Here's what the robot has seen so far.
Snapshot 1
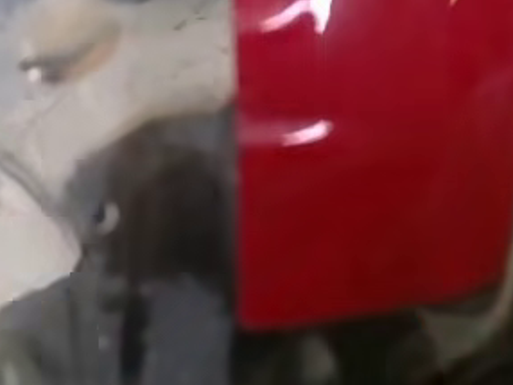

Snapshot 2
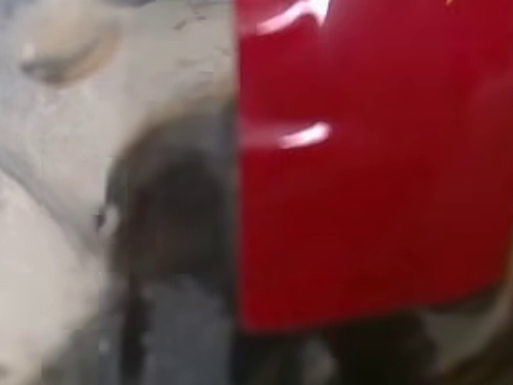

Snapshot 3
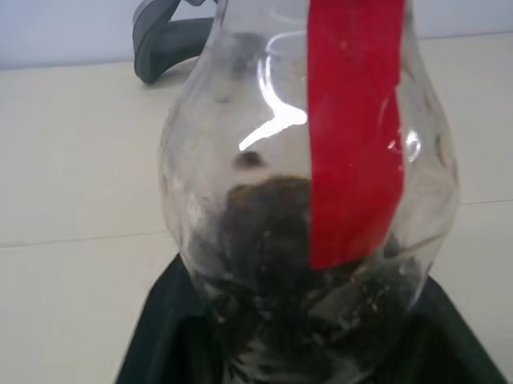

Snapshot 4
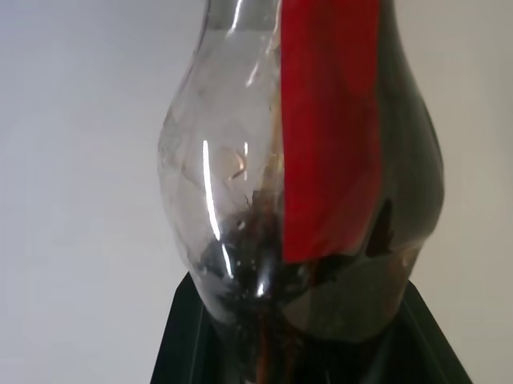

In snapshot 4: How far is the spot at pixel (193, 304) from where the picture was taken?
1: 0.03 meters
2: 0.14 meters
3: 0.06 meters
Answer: 3: 0.06 meters
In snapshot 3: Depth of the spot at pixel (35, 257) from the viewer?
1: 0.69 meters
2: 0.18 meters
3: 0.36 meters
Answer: 2: 0.18 meters
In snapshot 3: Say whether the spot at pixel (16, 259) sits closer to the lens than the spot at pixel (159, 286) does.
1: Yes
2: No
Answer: 2: No
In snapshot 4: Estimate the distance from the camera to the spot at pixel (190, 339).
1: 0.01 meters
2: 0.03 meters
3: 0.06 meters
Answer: 3: 0.06 meters
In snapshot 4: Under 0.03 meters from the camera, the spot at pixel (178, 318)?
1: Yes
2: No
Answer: 2: No
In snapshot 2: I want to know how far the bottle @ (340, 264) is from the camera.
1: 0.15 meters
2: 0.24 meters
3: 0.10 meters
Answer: 3: 0.10 meters
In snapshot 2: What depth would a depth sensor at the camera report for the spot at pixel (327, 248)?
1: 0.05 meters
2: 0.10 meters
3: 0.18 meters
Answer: 2: 0.10 meters
